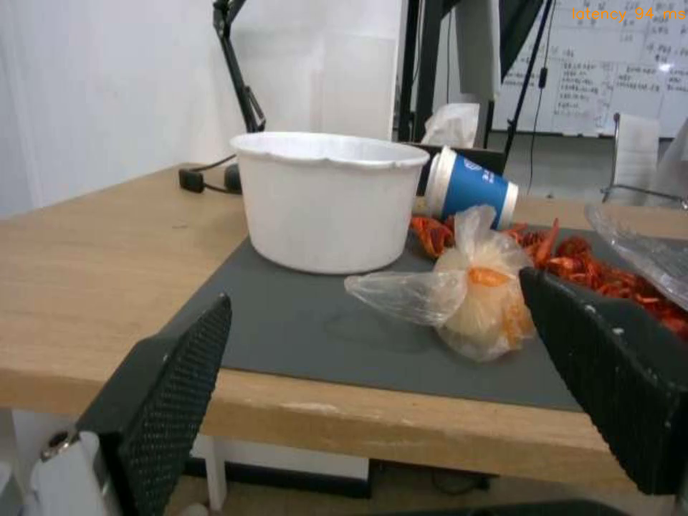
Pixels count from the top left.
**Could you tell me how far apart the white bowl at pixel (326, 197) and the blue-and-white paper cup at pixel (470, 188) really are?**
274 millimetres

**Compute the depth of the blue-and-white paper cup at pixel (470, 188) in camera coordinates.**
510 millimetres

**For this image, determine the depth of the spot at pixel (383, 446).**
214 millimetres

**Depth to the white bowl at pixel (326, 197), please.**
329 millimetres

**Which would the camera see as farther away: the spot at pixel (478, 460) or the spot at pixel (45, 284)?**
The spot at pixel (45, 284)

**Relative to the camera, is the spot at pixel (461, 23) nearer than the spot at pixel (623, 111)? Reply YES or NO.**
YES

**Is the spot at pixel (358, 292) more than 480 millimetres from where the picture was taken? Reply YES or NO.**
NO

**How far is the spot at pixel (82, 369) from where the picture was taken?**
231 millimetres

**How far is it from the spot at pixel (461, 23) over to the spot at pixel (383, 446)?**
1529 millimetres

